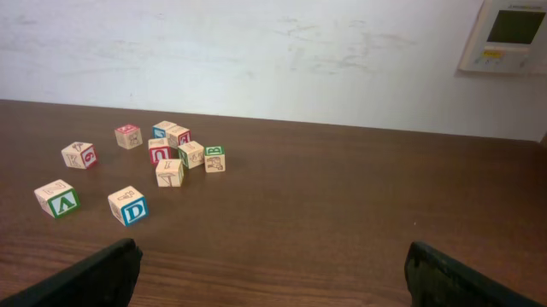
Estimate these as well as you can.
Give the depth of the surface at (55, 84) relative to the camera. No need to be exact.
Measured from the camera, the surface at (55, 84) is 24 in away.
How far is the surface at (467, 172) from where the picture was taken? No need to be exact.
The distance between the lens and the surface at (467, 172) is 19 in.
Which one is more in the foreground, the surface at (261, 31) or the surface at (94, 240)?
Measured from the camera, the closer of the surface at (261, 31) and the surface at (94, 240) is the surface at (94, 240).
